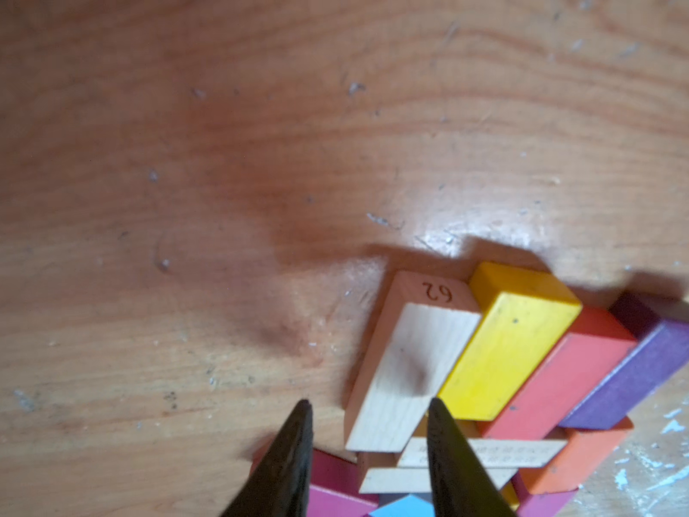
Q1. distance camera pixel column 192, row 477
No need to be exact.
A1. It's 156 millimeters away.

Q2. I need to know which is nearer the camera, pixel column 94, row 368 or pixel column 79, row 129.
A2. pixel column 79, row 129

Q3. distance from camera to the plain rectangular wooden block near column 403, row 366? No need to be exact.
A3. About 93 millimeters.

